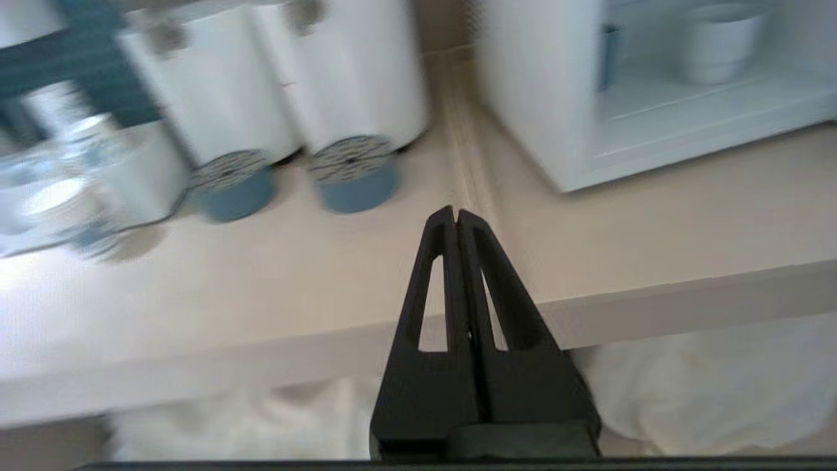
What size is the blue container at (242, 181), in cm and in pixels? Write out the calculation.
Actual size ≈ 10.9 cm
Opposite edges: (199, 203), (269, 168)
Size in the image = sqrt((269 - 199)^2 + (203 - 168)^2) = 78 px
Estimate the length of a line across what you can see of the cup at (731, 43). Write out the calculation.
Actual size ≈ 8.1 cm
Opposite edges: (684, 43), (758, 43)
Size in the image = 758 - 684 = 74 px
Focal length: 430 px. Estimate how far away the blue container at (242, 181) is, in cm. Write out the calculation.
Distance from the camera = focal length * actual size / size in the image = 430 * 10.9 / 78 = 60.1 cm
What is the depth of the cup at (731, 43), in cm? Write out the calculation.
Distance from the camera = focal length * actual size / size in the image = 430 * 8.1 / 74 = 47.1 cm
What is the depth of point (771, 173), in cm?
47.5
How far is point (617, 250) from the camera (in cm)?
43.4
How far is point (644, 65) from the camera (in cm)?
60.5
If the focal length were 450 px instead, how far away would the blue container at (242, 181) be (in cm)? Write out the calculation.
Distance from the camera = focal length * actual size / size in the image = 450 * 10.9 / 78 = 62.9 cm
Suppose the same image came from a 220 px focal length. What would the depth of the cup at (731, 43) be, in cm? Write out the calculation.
Distance from the camera = focal length * actual size / size in the image = 220 * 8.1 / 74 = 24.1 cm
